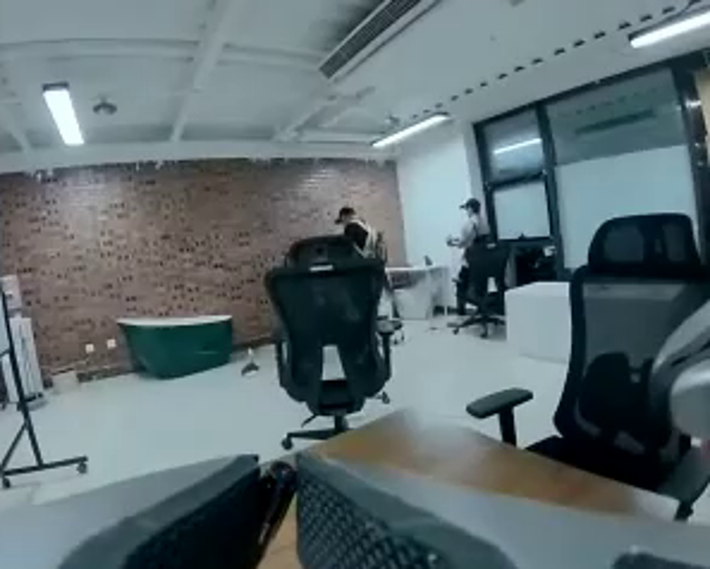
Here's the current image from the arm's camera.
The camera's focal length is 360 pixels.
Am I right that the tabletop at <512, 462> is closer to the camera than the spot at <34, 247>, or not? Answer in JSON.
=> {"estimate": true}
Would the spot at <522, 115> be more than 40 ft from the camera in this shot? Answer in JSON.
=> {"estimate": false}
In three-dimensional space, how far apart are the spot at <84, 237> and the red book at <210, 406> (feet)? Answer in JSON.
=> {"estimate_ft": null}
